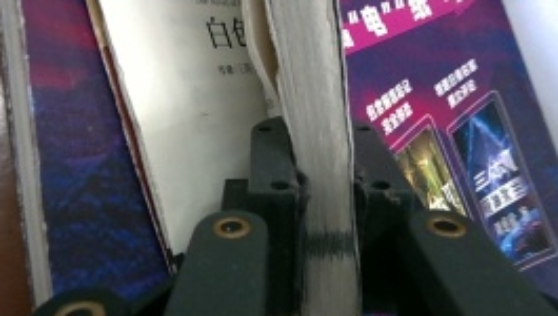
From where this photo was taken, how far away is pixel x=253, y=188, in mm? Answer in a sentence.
In this image, the depth of pixel x=253, y=188 is roughly 79 millimetres.
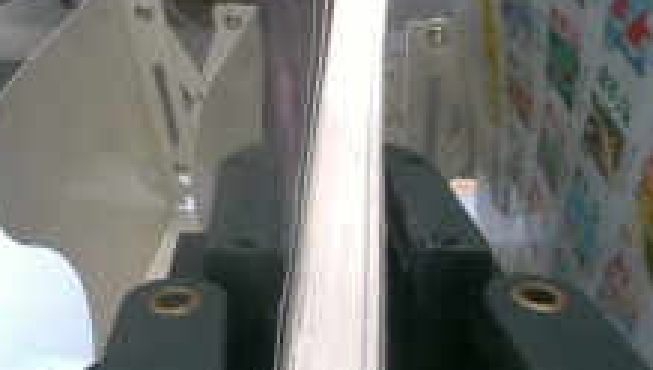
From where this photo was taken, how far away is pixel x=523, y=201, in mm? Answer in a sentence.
In this image, the depth of pixel x=523, y=201 is roughly 269 millimetres.
